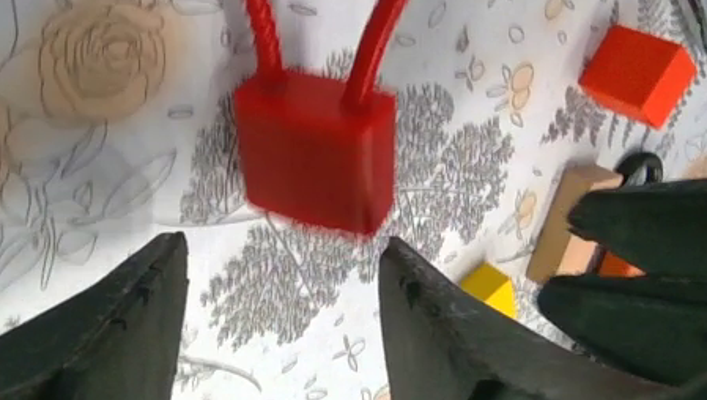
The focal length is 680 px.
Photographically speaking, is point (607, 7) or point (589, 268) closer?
point (607, 7)

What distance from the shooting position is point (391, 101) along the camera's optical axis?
5.65 inches

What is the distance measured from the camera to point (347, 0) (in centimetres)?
16.0

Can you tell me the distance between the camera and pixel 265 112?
142 millimetres

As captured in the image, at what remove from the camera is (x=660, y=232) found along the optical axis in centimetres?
18.1

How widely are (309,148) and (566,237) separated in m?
0.166

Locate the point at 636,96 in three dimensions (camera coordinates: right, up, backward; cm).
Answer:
(9.5, 3.5, -23.5)

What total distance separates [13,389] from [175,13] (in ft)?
0.294

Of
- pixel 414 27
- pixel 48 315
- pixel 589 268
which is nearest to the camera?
pixel 48 315

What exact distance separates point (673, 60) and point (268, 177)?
0.152 meters

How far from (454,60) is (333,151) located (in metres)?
0.072

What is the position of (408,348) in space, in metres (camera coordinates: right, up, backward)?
(0.009, -0.024, -0.113)

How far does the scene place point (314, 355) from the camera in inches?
8.70

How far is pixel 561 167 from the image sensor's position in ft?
0.884

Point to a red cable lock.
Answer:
(315,151)

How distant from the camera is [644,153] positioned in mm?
306

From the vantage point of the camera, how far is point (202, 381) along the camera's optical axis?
0.192 meters

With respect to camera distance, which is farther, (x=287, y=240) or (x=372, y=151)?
(x=287, y=240)
